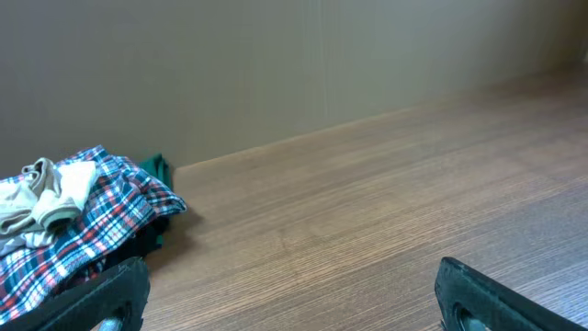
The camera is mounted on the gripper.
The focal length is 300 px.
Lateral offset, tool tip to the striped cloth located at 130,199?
That's 7 in to the left.

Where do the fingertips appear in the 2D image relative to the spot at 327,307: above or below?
The fingertips appear above the spot at 327,307 in the 2D image.

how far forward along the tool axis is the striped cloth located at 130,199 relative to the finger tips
About 9 in along the axis.

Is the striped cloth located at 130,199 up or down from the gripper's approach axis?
It's down in the gripper's frame.

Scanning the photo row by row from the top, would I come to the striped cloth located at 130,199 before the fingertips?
Yes.

